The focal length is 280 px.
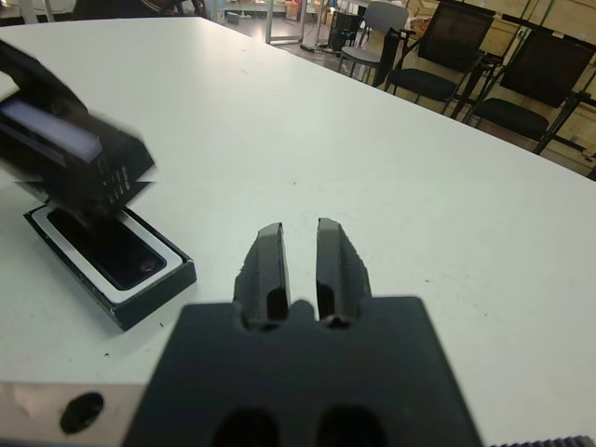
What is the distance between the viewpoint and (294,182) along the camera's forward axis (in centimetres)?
28.8

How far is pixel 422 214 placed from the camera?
285mm

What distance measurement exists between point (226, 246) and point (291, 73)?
1.541ft

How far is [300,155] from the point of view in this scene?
0.327 meters

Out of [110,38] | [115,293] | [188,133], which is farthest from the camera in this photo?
[110,38]

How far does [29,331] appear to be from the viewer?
0.483 feet

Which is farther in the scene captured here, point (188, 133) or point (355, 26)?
point (355, 26)

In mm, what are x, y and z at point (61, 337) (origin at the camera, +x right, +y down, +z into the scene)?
(-135, 54, 149)

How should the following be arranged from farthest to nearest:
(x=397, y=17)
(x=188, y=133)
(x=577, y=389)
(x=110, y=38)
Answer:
(x=397, y=17) → (x=110, y=38) → (x=188, y=133) → (x=577, y=389)

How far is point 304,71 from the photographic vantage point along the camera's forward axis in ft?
1.865

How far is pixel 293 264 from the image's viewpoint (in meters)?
0.212

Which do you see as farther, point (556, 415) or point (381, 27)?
point (381, 27)

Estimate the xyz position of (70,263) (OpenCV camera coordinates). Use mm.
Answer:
(-138, 14, 159)

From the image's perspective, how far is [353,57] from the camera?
5.986ft

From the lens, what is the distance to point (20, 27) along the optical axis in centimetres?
51.2

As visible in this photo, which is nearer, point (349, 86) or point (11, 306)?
point (11, 306)

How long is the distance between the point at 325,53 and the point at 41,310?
3.440 meters

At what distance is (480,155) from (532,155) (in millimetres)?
123

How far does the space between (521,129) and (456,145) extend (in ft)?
4.959

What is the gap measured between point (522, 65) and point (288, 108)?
74.44 inches

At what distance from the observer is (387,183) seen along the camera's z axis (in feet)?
1.039

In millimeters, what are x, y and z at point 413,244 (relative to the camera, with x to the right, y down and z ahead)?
(96, 5, 251)

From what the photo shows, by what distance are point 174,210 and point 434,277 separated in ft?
0.727
